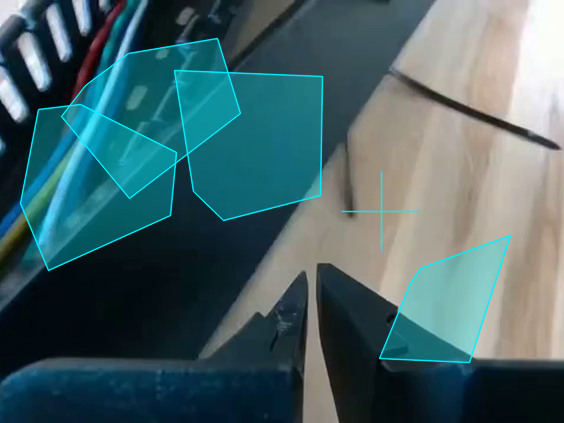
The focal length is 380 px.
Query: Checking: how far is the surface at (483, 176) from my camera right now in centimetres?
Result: 19.9cm.
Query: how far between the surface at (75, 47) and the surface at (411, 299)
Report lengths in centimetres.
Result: 16.7cm.
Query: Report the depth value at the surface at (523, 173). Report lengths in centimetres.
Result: 20.9cm.
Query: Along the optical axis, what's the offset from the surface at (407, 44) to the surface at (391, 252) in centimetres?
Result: -4.7cm.
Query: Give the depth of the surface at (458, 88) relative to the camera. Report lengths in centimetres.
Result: 21.4cm.
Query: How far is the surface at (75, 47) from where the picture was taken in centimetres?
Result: 14.1cm.
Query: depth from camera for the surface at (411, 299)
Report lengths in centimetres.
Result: 16.3cm.
